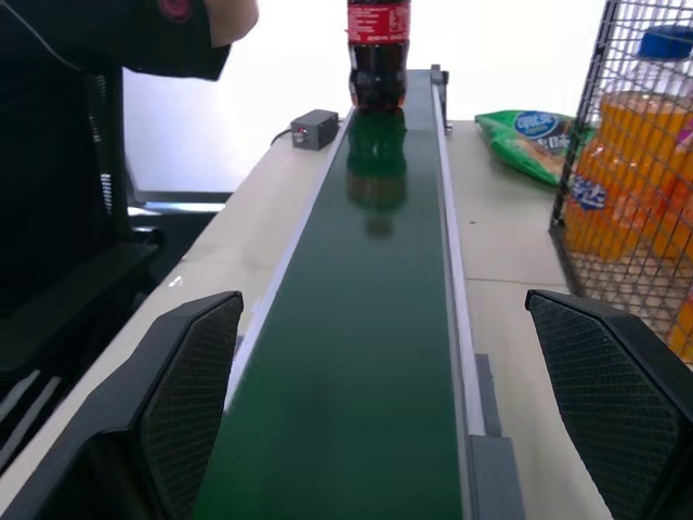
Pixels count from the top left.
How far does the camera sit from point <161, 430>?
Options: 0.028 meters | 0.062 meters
0.062 meters
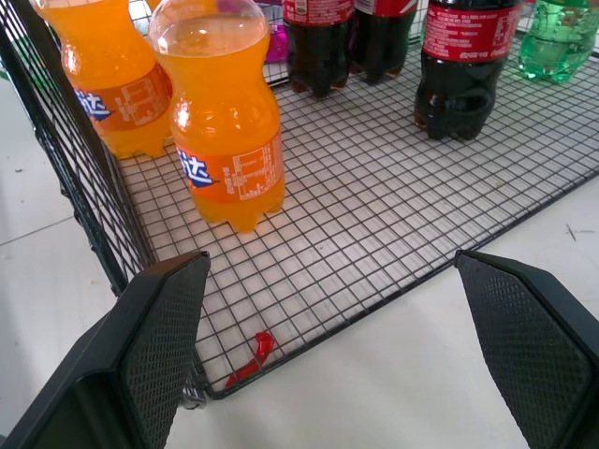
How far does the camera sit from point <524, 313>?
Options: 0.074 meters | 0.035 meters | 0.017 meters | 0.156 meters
0.074 meters
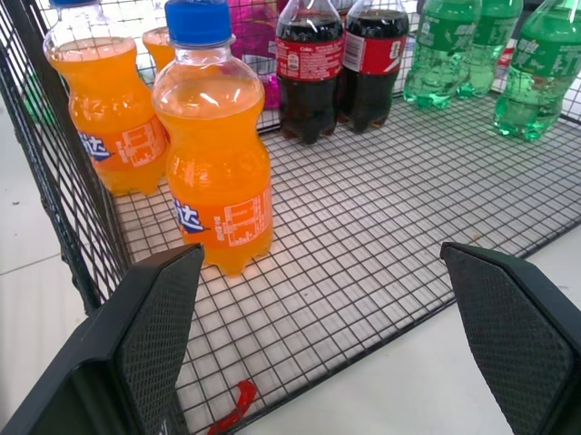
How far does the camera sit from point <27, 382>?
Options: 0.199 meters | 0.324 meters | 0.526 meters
0.199 meters
